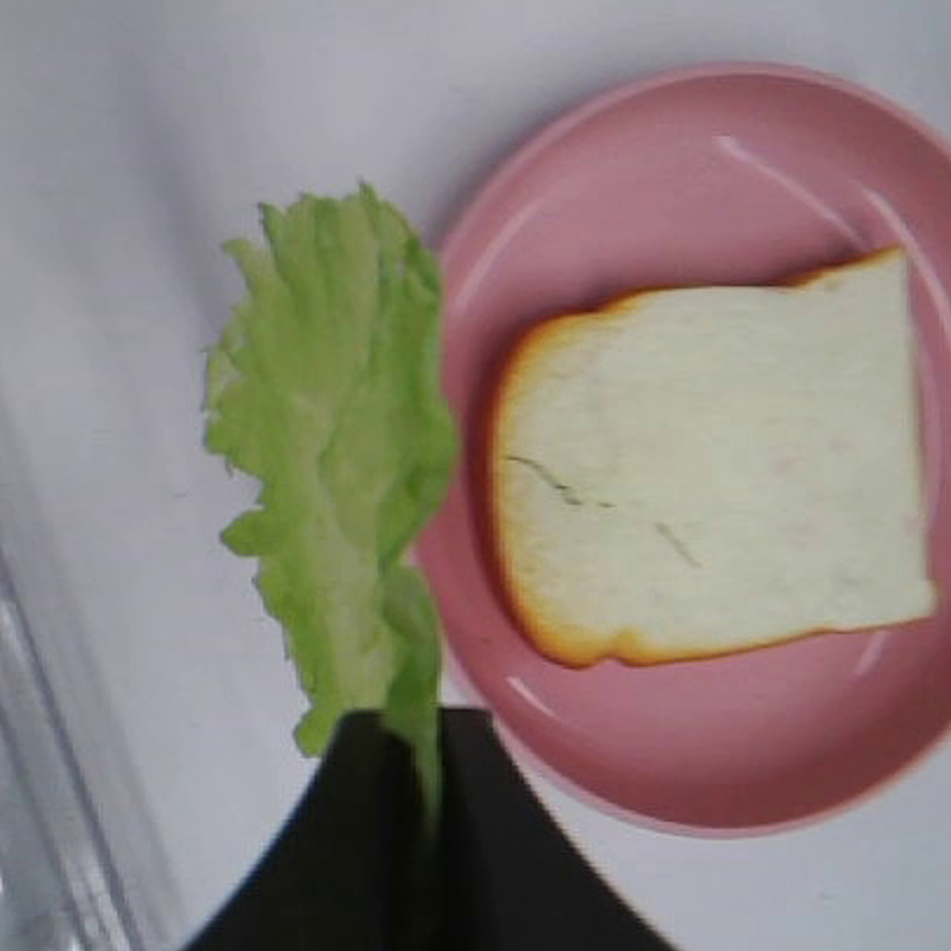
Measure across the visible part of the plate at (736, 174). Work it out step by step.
Physical size ≈ 20.4 cm
Opposite edges: (715, 833), (776, 67)
Apparent size = √((776 − 715)² + (833 − 67)²) = 768 px
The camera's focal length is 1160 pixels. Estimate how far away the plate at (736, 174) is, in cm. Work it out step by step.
Depth = focal length × physical size / apparent size = 1160 × 20.4 / 768 = 30.8 cm
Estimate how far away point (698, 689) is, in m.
0.33
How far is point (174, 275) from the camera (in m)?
0.30
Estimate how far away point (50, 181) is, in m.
0.29
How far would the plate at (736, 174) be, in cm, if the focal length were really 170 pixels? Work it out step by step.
Depth = focal length × physical size / apparent size = 170 × 20.4 / 768 = 4.5 cm
